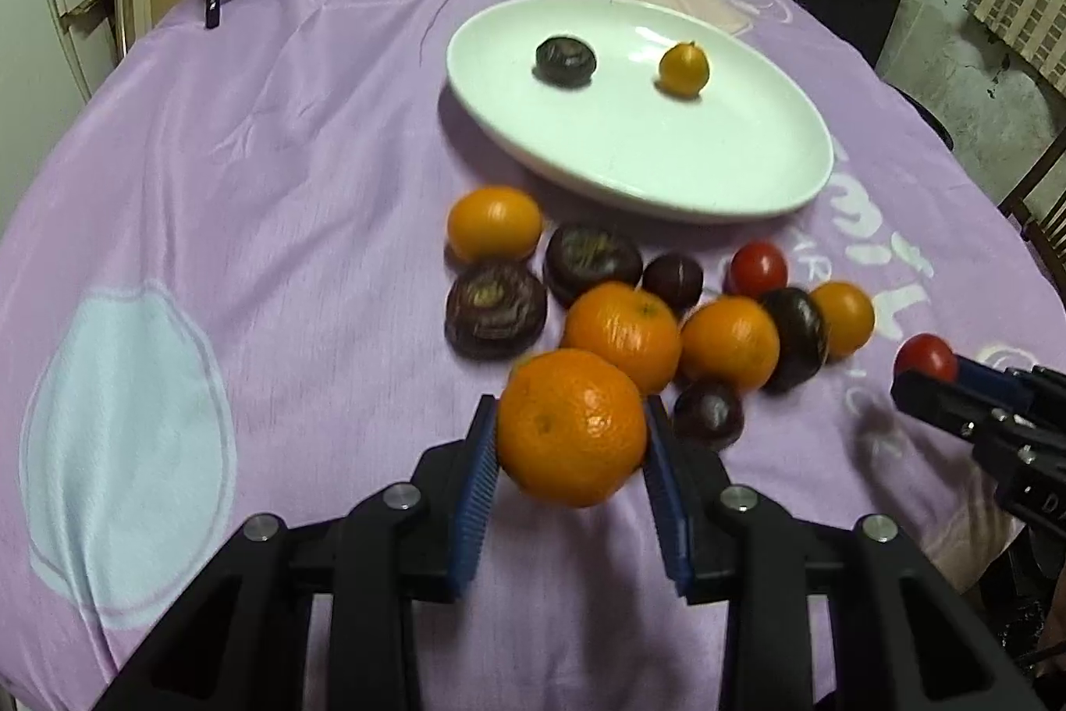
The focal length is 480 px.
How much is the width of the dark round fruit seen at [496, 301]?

0.04 m

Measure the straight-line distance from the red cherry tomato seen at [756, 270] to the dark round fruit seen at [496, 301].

0.12 m

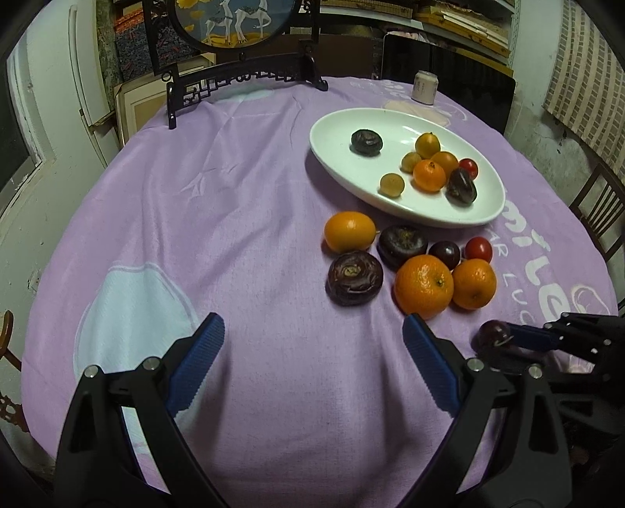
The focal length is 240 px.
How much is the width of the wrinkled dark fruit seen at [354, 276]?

0.04 m

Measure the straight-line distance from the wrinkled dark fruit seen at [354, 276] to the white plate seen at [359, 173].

0.14 m

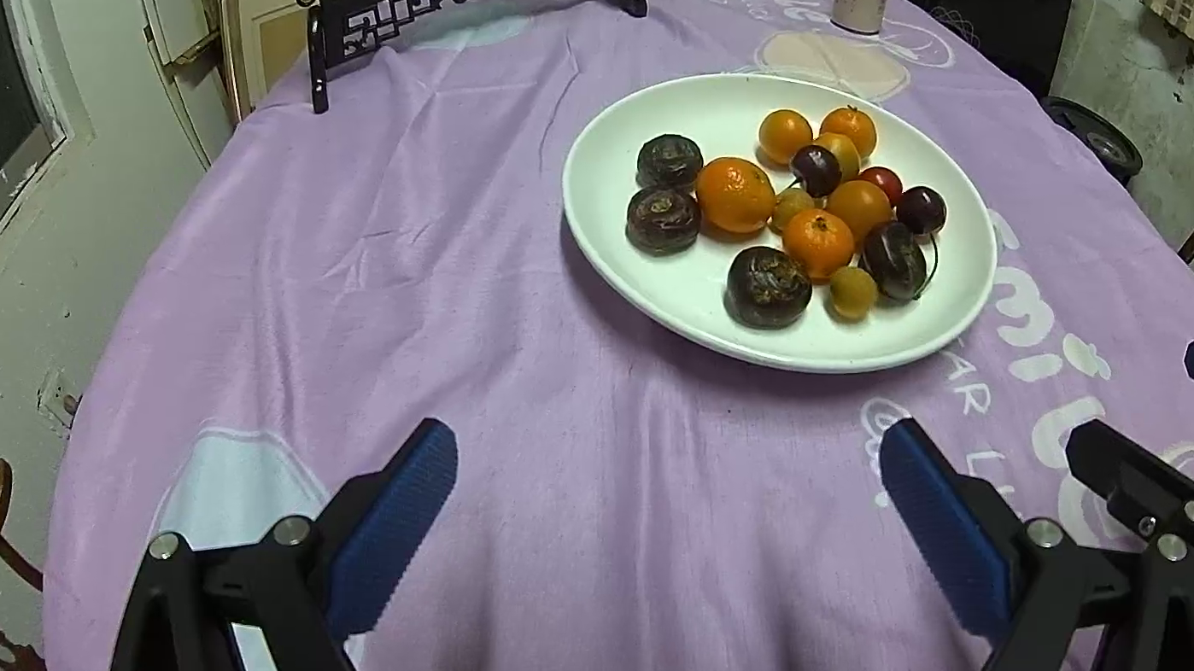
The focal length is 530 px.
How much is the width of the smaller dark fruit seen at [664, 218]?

0.04 m

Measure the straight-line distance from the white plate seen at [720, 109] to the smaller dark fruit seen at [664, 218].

0.14 m

